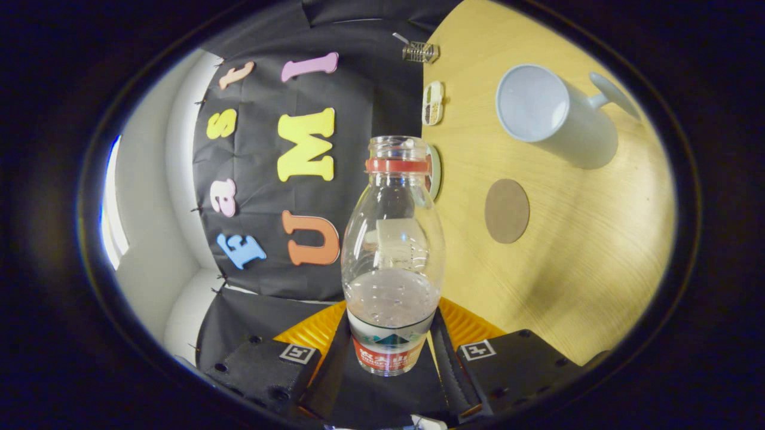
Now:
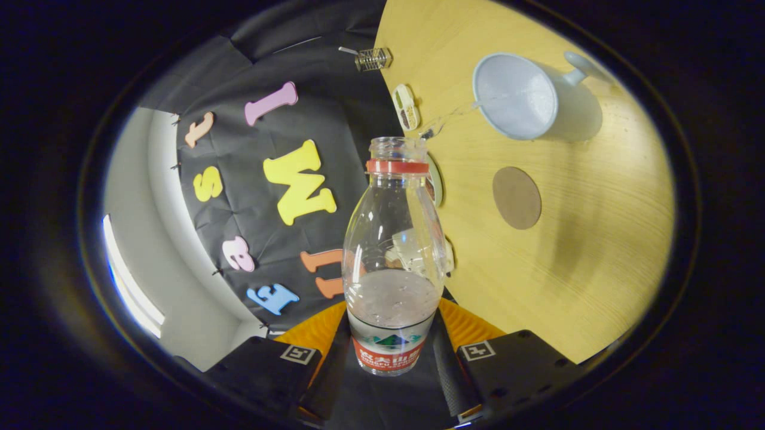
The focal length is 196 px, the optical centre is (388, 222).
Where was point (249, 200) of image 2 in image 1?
[253, 147]
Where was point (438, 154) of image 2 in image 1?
[445, 153]
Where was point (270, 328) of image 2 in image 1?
[227, 281]
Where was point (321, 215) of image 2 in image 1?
[316, 180]
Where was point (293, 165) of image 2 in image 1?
[307, 126]
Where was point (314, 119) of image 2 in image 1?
[343, 90]
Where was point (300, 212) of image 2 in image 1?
[297, 172]
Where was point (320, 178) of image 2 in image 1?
[328, 145]
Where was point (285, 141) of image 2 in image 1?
[308, 103]
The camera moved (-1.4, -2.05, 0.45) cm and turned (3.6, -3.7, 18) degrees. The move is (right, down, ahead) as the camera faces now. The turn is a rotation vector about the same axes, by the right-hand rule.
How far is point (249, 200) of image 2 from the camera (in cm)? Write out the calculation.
In image 1: (253, 147)
Lens distortion: too large to triangulate
Estimated depth ≈ 75.2 cm
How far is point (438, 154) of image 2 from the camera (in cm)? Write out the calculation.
In image 1: (445, 153)
Lens distortion: too large to triangulate
Estimated depth ≈ 47.5 cm
